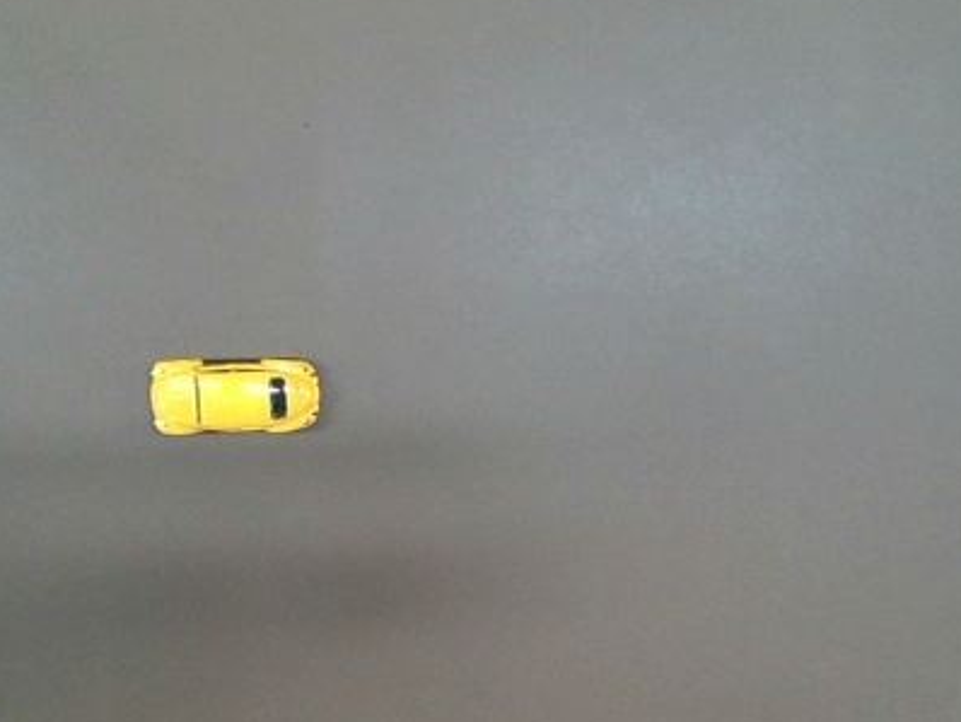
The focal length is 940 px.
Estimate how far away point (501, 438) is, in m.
0.605
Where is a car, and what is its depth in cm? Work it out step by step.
Position in the image: (237, 397)
Opposite edges: (150, 399), (322, 395)
Size in pixels = √((322 − 150)² + (399 − 395)²) = 172 px
Actual size ≈ 10.4 cm
Distance from the camera = focal length × actual size / size in pixels = 940 × 10.4 / 172 = 56.8 cm
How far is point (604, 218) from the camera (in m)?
0.587
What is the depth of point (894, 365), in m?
0.598
